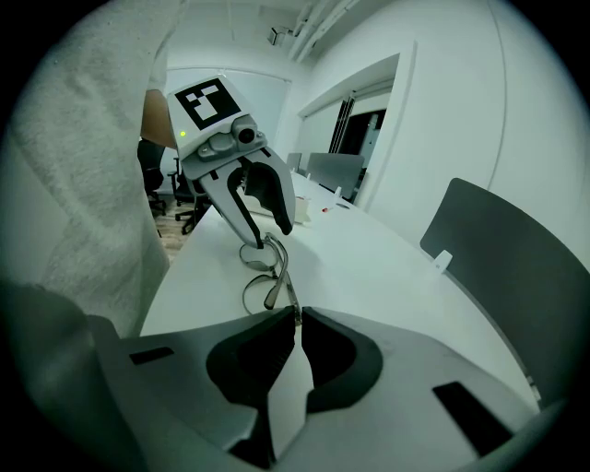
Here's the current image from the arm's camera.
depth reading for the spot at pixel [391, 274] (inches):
9.0
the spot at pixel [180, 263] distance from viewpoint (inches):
5.6
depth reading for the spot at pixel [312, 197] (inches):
23.5
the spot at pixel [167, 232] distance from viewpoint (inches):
47.7
